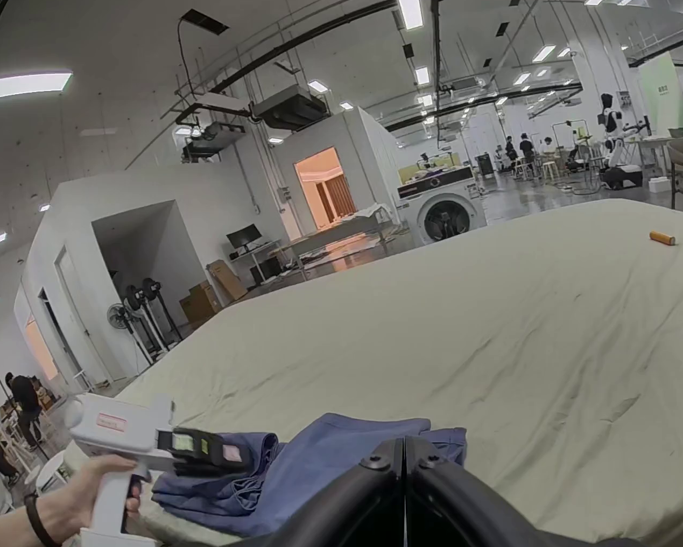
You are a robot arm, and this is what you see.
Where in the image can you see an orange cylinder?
[662, 237]
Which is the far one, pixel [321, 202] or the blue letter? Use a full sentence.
No blue letter in view, so I can't say.
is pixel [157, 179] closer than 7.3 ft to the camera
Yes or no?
No
